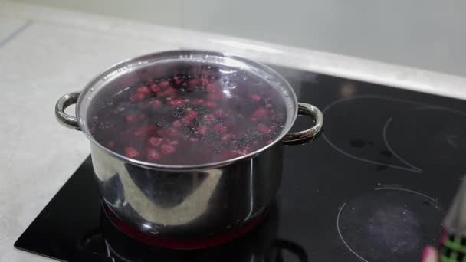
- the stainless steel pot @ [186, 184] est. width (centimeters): 25
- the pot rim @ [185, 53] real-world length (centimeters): 26
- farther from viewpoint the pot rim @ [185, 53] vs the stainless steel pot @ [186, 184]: pot rim
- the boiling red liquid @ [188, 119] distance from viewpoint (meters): 0.91
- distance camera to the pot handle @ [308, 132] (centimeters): 86
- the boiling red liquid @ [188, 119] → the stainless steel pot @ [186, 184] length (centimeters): 14
